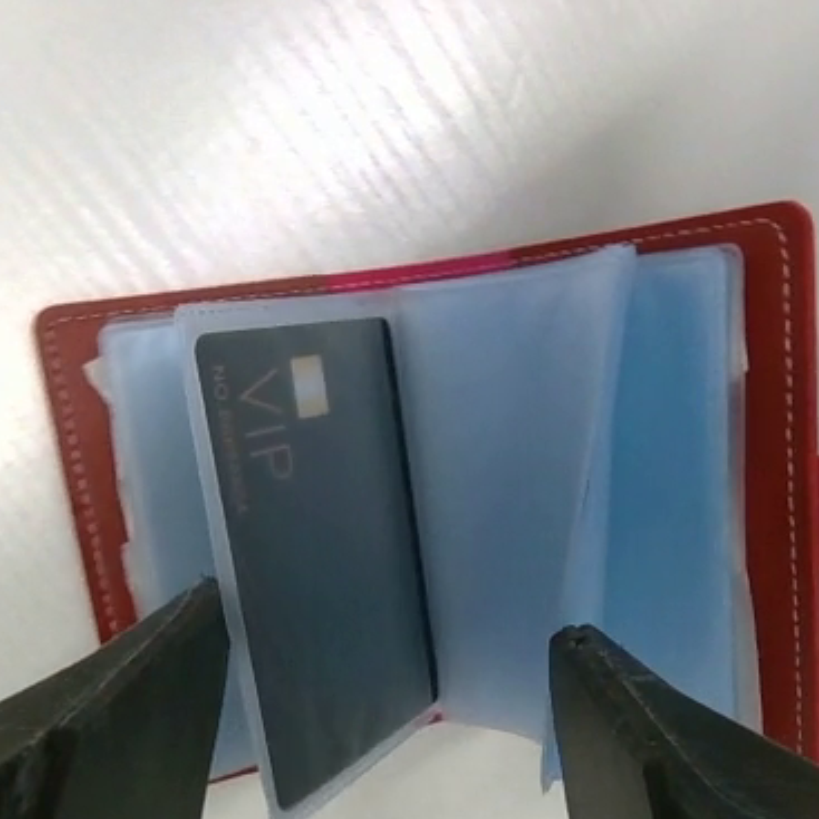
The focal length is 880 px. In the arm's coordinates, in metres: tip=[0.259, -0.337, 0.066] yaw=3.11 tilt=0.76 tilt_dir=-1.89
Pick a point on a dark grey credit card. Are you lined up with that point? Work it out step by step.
Dark grey credit card: at (302, 400)
Where the gripper would land if lowered vertically: (366, 619)
Offset right in the image ≈ -0.011 m
Offset up in the image ≈ 0.042 m
Image right, in the arm's axes = (cos(yaw), sin(yaw)) = (cos(3.11), sin(3.11)) = (-1.000, 0.032)
Image up, in the arm's axes = (-sin(yaw), cos(yaw)) = (-0.032, -1.000)
Move = offset right × image right + offset up × image up = -0.011 × (-1.000, 0.032) + 0.042 × (-0.032, -1.000) = (0.010, -0.042) m
Target = tip + move = (0.259, -0.337) + (0.010, -0.042) = (0.269, -0.379) m
Length of the move = √(0.010² + (-0.042)²) = 0.043 m
Lined up (within 0.02 m)? 0.043 ≥ 0.02, so no
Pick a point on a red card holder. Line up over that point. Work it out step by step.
Red card holder: at (773, 239)
Where the gripper would land if lowered vertically: (366, 619)
Offset right in the image ≈ 0.058 m
Offset up in the image ≈ 0.067 m
Image right, in the arm's axes = (cos(yaw), sin(yaw)) = (cos(3.11), sin(3.11)) = (-1.000, 0.032)
Image up, in the arm's axes = (-sin(yaw), cos(yaw)) = (-0.032, -1.000)
Move = offset right × image right + offset up × image up = 0.058 × (-1.000, 0.032) + 0.067 × (-0.032, -1.000) = (-0.060, -0.065) m
Target = tip + move = (0.259, -0.337) + (-0.060, -0.065) = (0.199, -0.402) m
Length of the move = √((-0.060)² + (-0.065)²) = 0.088 m
Lined up before moving (within 0.02 m)? 0.088 ≥ 0.02, so no
